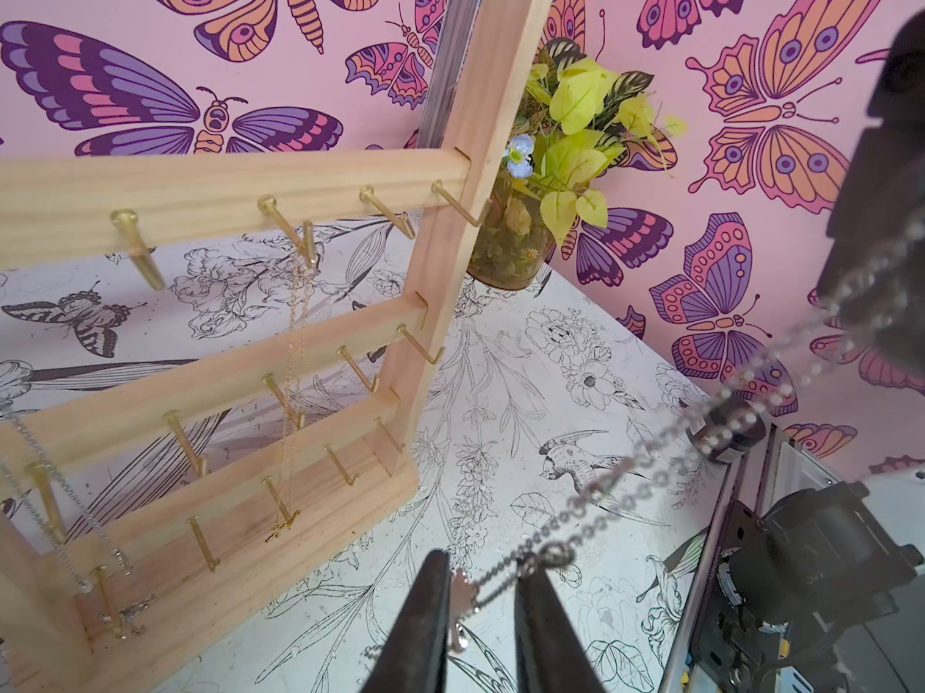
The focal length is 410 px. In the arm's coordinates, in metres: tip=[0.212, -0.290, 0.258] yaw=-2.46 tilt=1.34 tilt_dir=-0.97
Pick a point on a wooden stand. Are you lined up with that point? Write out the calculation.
Wooden stand: at (185, 186)
Where the gripper would land if lowered vertically: below the picture
Gap right in the picture ≈ -0.104 m
Gap up in the picture ≈ 0.087 m
Picture right, in the arm's axes = (cos(yaw), sin(yaw)) = (cos(-2.46), sin(-2.46)) = (-0.777, -0.630)
Picture up, in the arm's axes = (-sin(yaw), cos(yaw)) = (0.630, -0.777)
Move = gap right · picture right + gap up · picture up = -0.104 · (-0.777, -0.630) + 0.087 · (0.630, -0.777) = (0.136, -0.002) m
New position = tip + move = (0.212, -0.290) + (0.136, -0.002) = (0.348, -0.292) m
Distance to move = √(0.136² + (-0.002)²) = 0.136 m
Lined up (within 0.02 m)? 0.136 ≥ 0.02, so no
